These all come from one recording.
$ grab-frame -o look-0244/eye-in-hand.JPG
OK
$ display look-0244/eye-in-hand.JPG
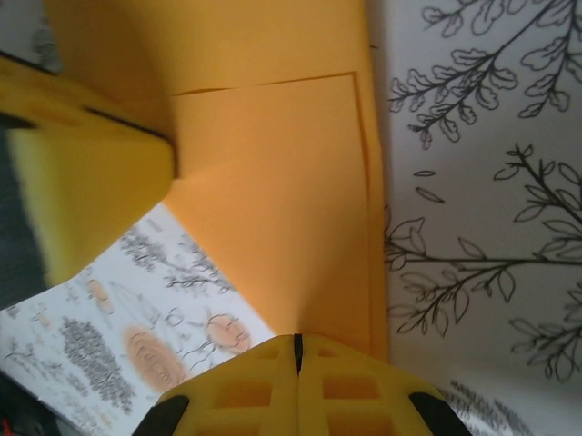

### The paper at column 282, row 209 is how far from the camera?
Its depth is about 86 mm.

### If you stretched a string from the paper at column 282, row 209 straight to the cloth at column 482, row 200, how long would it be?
Best guess: 43 mm.

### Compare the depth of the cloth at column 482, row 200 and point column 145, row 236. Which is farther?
Point column 145, row 236 is further away.

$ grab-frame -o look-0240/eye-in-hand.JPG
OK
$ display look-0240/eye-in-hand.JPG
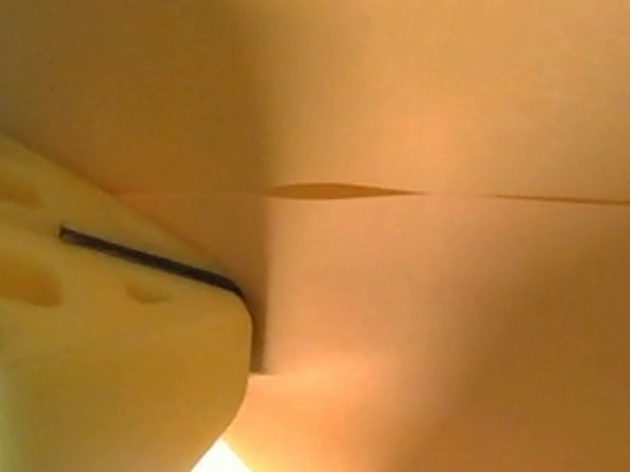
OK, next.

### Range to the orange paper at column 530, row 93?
Roughly 69 mm from the viewpoint.

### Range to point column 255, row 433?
Close to 100 mm.

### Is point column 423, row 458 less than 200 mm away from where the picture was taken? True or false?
true

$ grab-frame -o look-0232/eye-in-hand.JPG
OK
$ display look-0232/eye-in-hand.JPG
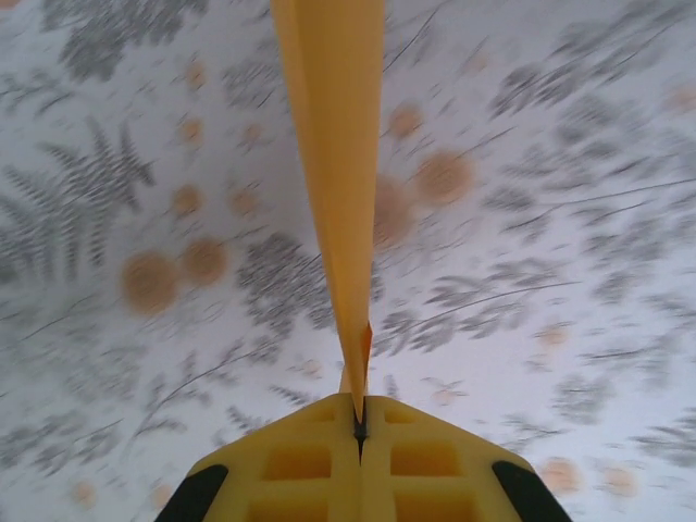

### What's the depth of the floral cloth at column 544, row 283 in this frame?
Depth: 213 mm.

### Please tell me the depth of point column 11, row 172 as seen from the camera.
That's 291 mm.

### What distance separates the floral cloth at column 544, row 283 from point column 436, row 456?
It's about 166 mm.

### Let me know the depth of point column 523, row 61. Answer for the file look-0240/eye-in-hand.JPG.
It's roughly 69 mm from the lens.

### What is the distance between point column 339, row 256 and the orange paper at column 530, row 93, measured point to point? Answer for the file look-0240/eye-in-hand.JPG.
Best guess: 27 mm.

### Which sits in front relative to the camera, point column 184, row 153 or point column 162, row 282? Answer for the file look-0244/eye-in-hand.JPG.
The nearer one is point column 184, row 153.

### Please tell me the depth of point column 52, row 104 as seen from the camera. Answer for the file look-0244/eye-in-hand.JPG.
I'd say 76 mm.

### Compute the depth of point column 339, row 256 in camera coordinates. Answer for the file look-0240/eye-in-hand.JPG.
I'd say 85 mm.

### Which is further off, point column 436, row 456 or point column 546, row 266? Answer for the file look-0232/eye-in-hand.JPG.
I'd go with point column 546, row 266.

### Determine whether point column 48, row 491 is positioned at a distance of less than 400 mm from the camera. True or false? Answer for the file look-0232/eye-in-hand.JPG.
true

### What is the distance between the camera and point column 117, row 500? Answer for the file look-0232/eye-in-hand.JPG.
The depth is 262 mm.

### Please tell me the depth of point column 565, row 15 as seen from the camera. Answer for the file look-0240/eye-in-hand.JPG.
It's roughly 66 mm from the lens.

